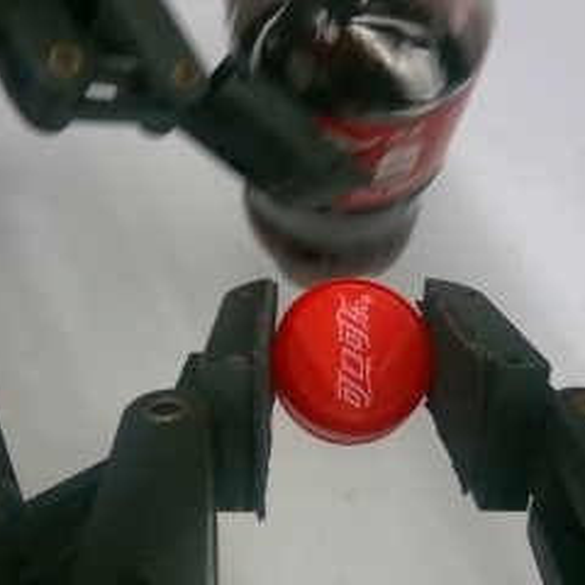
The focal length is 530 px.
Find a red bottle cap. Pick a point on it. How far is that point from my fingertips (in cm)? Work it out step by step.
Where the fingertips would meet: pixel (342, 332), depth ~ 11.2 cm
Red bottle cap: pixel (349, 359), depth ~ 9.0 cm
Ahead = object depth - fingertip depth = 9.0 - 11.2 = -2.2 cm
Right of the fingertips ~ -0.1 cm
Down from the fingertips ~ 0.3 cm
Distance = sqrt(ahead**2 + right**2 + down**2) = sqrt((-2.2)**2 + (-0.1)**2 + 0.3**2) = 2.2 cm
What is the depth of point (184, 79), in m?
0.101
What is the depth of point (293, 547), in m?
0.239
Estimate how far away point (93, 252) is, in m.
0.285
